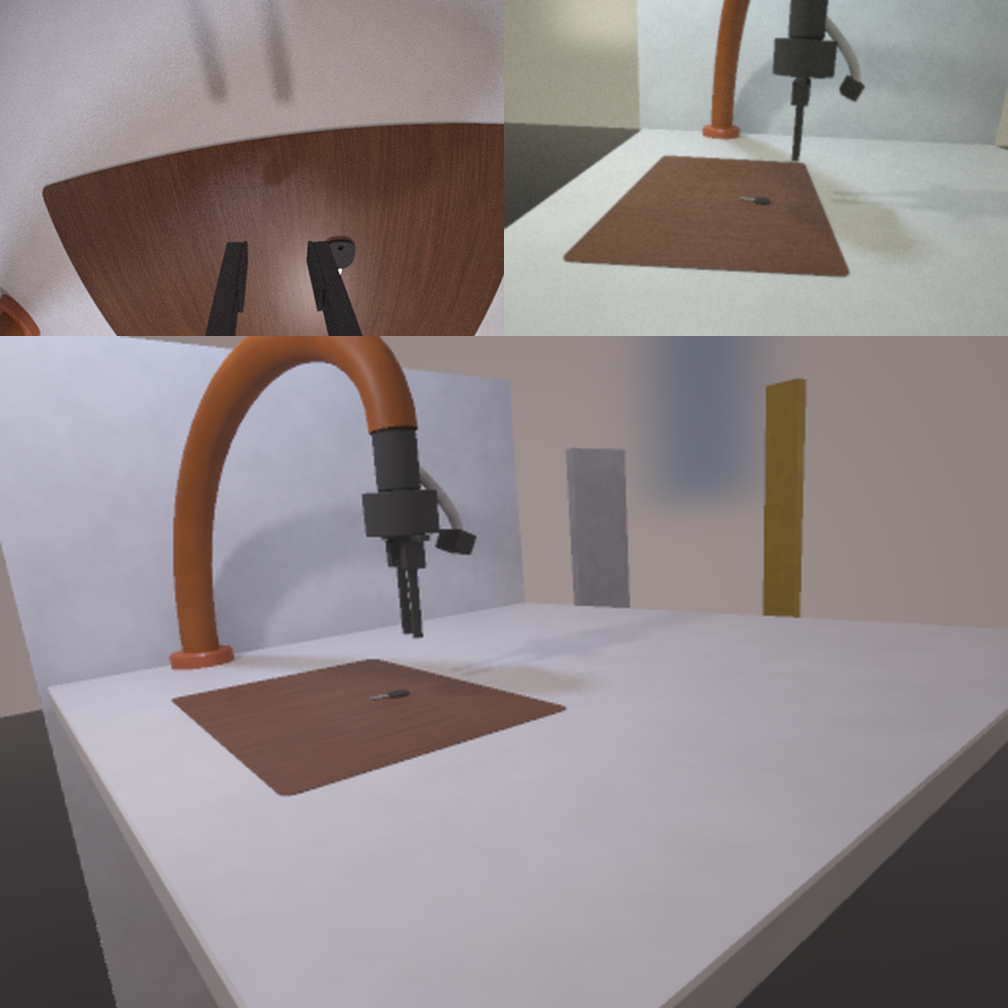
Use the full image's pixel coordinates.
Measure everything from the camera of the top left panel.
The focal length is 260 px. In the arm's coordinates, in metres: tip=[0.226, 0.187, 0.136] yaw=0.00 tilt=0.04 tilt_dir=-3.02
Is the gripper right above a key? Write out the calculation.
Key: at (342, 252)
Going straight down, the gripper lands at: (277, 199)
Gap right in the image ~ 0.044 m
Gap up in the image ~ -0.036 m
Image right, in the arm's axes = (cos(yaw), sin(yaw)) = (cos(0.00), sin(0.00)) = (1.000, 0.000)
Image up, in the arm's axes = (-sin(yaw), cos(yaw)) = (0.000, 1.000)
Move = gap right * image right + gap up * image up = 0.044 * (1.000, 0.000) + (-0.036) * (0.000, 1.000) = (0.044, -0.036) m
Goal = tip + move = (0.226, 0.187) + (0.044, -0.036) = (0.270, 0.151) m
Distance to move = sqrt(0.044**2 + (-0.036)**2) = 0.057 m
Lined up (within 0.02 m)? 0.057 >= 0.02, so no
